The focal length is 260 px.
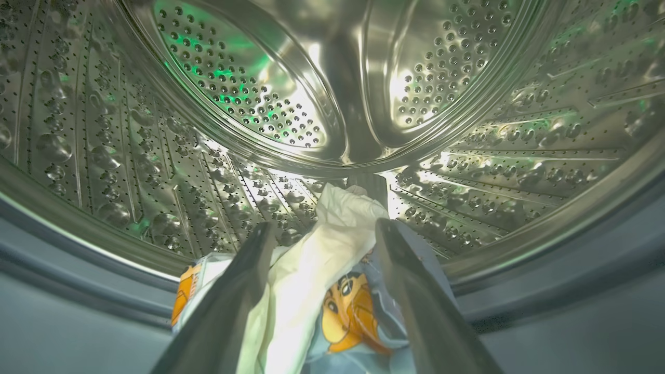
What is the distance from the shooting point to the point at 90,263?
0.496 feet

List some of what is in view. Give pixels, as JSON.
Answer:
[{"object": "steel drum", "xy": [250, 78]}, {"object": "clothes", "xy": [306, 280]}]
